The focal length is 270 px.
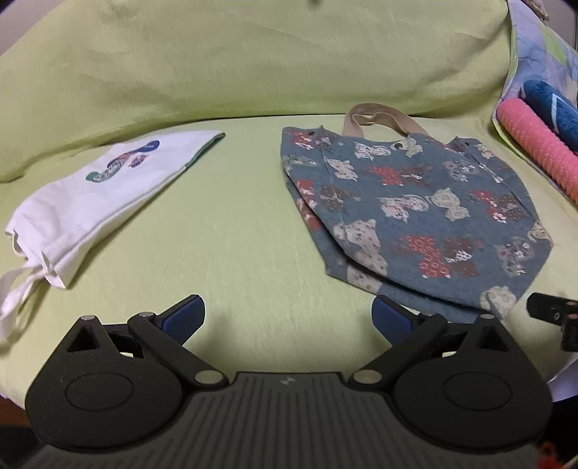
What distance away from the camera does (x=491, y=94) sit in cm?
47.1

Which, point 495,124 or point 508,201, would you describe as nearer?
point 508,201

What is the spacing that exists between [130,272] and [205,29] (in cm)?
46.6

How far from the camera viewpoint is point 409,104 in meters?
0.51

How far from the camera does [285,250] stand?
23.4 cm

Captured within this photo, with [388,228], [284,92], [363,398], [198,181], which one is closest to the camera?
[363,398]

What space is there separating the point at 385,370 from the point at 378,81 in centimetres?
55.7

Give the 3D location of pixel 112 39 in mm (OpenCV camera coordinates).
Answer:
(-378, -422, 369)

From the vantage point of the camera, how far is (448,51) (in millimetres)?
410

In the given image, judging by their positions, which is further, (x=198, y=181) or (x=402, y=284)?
(x=198, y=181)

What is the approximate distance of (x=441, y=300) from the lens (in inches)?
7.03

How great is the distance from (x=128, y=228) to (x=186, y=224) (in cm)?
7.5

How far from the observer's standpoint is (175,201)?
29.9 centimetres

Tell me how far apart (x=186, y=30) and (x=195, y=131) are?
0.739 ft

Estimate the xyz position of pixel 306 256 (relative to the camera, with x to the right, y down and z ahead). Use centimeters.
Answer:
(1.4, 1.6, 22.8)

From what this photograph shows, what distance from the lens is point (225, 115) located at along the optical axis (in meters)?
0.53

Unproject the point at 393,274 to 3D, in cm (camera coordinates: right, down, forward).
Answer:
(7.4, 2.6, 18.5)

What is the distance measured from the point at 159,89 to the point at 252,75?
0.20m

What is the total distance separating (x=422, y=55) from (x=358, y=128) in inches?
10.55

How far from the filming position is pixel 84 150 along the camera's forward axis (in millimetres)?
517

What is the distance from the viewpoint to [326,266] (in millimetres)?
216

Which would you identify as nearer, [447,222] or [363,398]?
[363,398]

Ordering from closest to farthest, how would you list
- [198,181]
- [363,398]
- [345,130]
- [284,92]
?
[363,398], [198,181], [345,130], [284,92]
